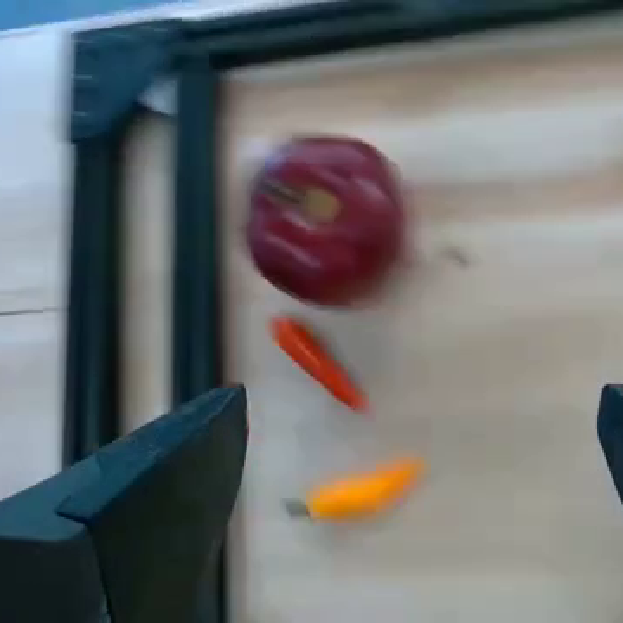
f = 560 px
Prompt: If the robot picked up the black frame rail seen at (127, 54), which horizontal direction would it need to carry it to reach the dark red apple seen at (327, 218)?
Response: Right

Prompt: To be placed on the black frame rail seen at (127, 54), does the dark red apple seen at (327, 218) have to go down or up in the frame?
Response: Up

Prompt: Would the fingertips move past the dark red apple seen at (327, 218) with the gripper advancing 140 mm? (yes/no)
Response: Yes

